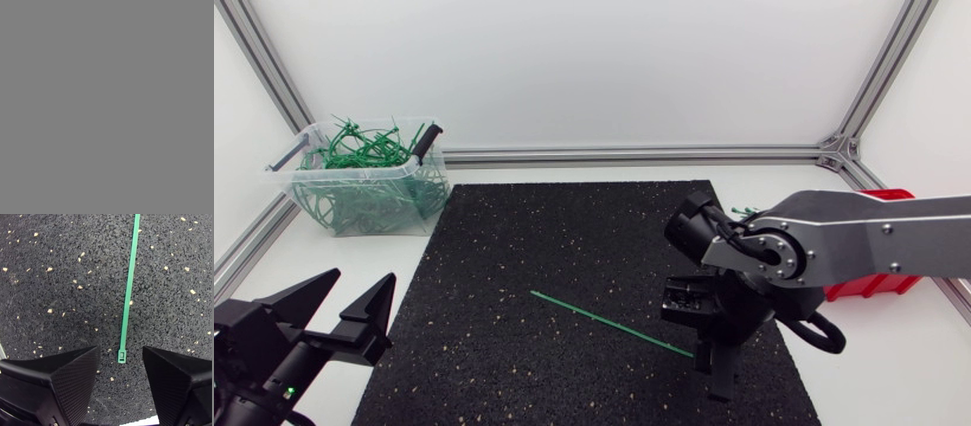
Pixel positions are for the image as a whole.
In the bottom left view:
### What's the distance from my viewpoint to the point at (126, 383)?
about 15 centimetres

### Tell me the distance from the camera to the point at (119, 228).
about 12 centimetres

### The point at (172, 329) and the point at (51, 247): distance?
about 16 centimetres

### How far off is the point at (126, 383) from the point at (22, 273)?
about 18 centimetres

